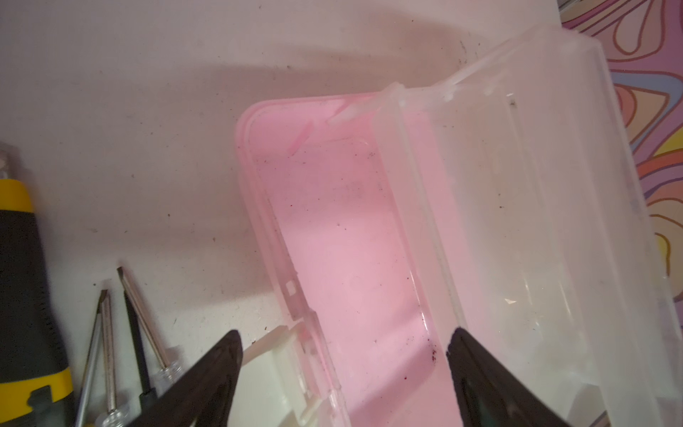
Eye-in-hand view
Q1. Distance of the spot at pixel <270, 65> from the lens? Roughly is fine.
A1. ~221 mm

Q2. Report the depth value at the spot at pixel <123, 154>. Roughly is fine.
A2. ~170 mm

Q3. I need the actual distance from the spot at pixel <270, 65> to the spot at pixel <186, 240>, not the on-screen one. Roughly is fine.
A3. ~161 mm

